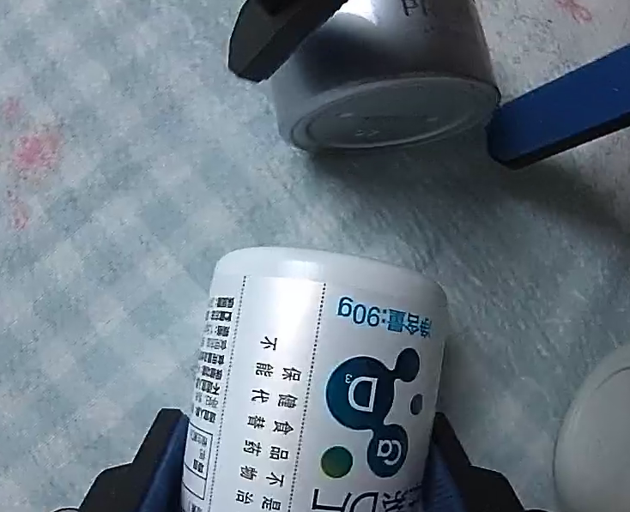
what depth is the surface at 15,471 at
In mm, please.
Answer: About 109 millimetres
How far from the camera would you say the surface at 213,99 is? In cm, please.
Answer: About 13.0 centimetres
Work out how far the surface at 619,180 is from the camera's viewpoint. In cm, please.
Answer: About 14.3 centimetres
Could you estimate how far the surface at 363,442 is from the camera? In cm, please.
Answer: About 8.5 centimetres
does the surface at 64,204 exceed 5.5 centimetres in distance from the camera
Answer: Yes
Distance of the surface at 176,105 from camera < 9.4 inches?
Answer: Yes
